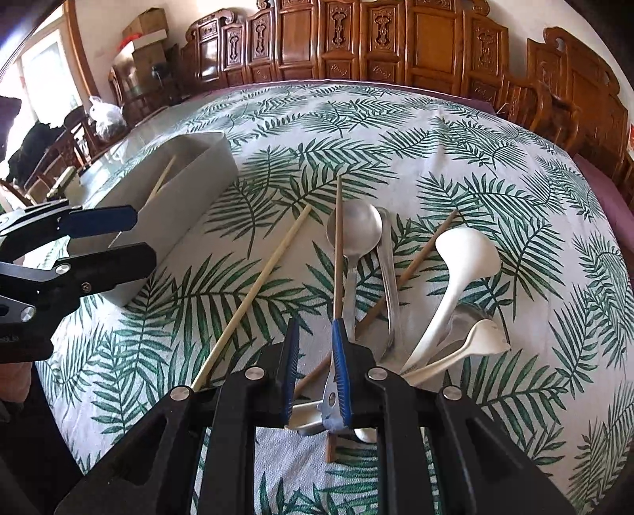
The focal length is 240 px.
Determine whether the spot at pixel 257,75 is located at a distance greater than 0.4 m from the camera.
=> Yes
Is the spot at pixel 126,317 at a shallower depth than the spot at pixel 301,461?
=> No
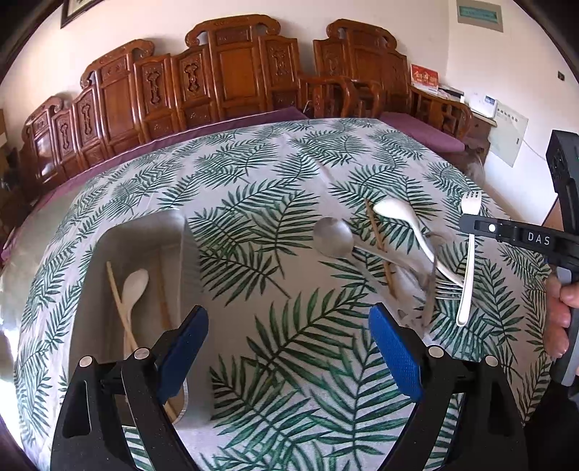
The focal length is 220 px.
Determine whether the spot at pixel 360,219 is located at a distance greater than 0.1 m from the camera.
=> Yes
Is the spot at pixel 304,345 at a shallower depth than the spot at pixel 159,136?
=> Yes
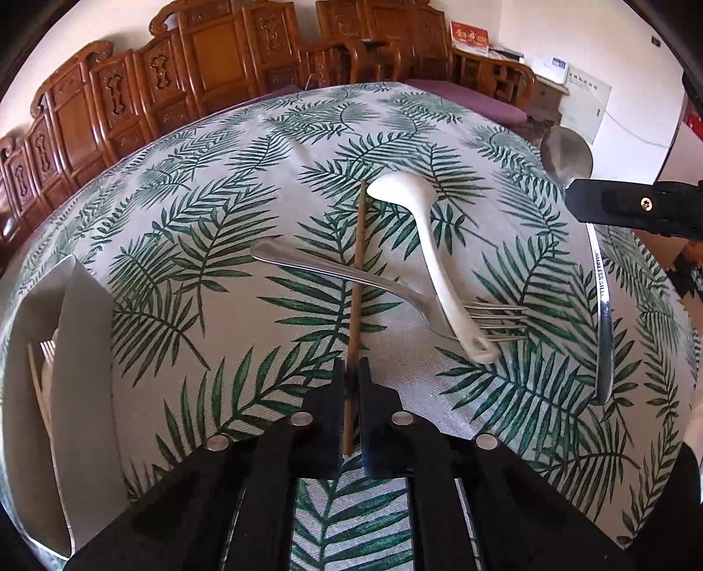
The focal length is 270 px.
Determine whether the spot at pixel 372,357 is located at a distance greater than 0.2 m from the camera.
=> No
Is the spot at pixel 143,395 at a shallower depth than the spot at pixel 129,293?
=> Yes
